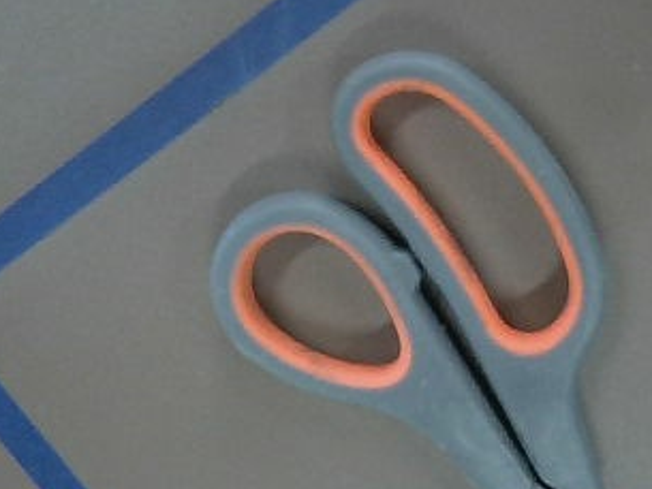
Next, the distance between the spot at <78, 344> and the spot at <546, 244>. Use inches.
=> Roughly 4.3 inches.
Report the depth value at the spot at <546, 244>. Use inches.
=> Close to 8.2 inches.
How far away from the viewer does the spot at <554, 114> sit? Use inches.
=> It's 8.0 inches away.
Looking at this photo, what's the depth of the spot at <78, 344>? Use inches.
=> About 9.2 inches.
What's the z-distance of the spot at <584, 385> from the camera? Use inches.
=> Roughly 8.4 inches.
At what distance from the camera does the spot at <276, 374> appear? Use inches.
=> The spot at <276, 374> sits about 8.6 inches away.
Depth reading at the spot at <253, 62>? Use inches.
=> I'd estimate 8.4 inches.
